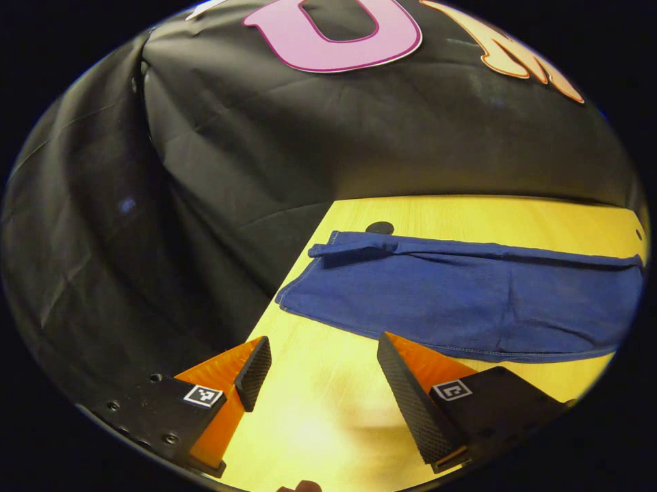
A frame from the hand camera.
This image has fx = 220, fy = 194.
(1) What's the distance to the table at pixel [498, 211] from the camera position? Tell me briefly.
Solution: Looks like 26.1 cm.
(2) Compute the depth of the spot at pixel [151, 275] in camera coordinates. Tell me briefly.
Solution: Maybe 30.7 cm.
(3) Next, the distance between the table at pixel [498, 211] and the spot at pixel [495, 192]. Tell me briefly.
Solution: About 5.3 cm apart.
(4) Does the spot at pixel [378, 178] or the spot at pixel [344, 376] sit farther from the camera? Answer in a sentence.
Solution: My answer is the spot at pixel [378, 178].
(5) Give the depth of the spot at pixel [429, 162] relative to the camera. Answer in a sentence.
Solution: I'd say 29.4 cm.
